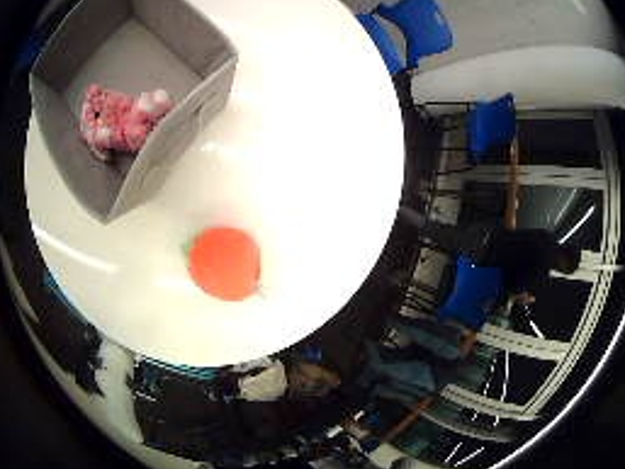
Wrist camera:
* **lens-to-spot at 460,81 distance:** 89.2 cm
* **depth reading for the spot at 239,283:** 26.8 cm
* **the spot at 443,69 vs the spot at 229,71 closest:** the spot at 229,71
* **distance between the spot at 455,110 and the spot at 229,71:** 209.4 cm
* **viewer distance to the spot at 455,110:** 116.5 cm
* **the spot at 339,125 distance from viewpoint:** 36.3 cm
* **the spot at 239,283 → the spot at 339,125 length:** 38.1 cm
